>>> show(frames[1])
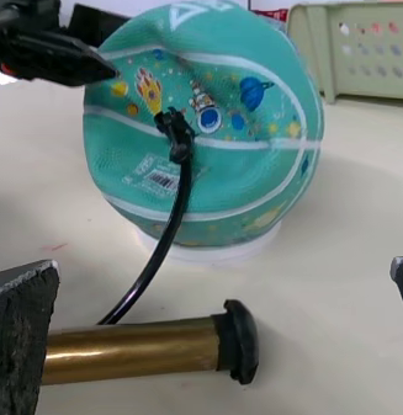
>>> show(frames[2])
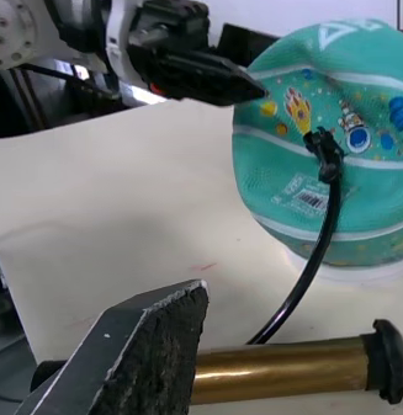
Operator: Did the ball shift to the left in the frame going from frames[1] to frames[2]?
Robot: No
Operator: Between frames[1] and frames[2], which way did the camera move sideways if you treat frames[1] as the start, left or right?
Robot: Left
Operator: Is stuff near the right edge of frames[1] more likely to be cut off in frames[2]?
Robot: Yes
